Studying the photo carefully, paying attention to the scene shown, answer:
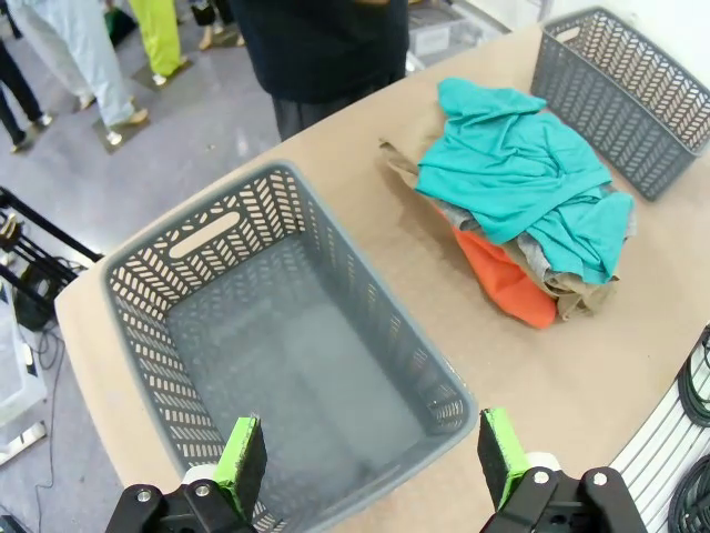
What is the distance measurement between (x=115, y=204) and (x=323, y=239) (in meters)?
1.62

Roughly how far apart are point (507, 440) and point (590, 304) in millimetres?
395

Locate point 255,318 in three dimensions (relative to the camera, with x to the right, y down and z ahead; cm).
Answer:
(-11.8, 3.8, 44.0)

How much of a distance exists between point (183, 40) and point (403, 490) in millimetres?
2710

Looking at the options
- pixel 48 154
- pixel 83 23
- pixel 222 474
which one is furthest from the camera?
pixel 48 154

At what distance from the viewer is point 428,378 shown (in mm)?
339

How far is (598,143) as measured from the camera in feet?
1.69

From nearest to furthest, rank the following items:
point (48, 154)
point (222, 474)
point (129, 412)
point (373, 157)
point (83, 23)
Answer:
point (222, 474) → point (129, 412) → point (373, 157) → point (83, 23) → point (48, 154)

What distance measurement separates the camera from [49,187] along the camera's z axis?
65.14 inches

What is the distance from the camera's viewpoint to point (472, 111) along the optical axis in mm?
397

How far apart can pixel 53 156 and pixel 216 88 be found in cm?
105.8

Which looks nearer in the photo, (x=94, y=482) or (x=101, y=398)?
(x=101, y=398)

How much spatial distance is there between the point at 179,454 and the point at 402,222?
354 millimetres

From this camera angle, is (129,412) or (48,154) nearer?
(129,412)

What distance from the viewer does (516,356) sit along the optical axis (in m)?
0.42

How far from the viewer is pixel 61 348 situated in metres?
1.32

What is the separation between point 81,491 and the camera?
3.647 ft

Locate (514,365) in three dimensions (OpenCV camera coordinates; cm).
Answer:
(17.0, 9.0, 41.5)

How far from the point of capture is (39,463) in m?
1.14

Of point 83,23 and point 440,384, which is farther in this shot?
point 83,23

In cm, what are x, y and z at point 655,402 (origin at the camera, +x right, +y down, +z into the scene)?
(36.5, 14.6, 38.7)

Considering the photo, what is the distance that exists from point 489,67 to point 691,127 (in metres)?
0.39

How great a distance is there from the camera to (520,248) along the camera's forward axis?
36.7 cm
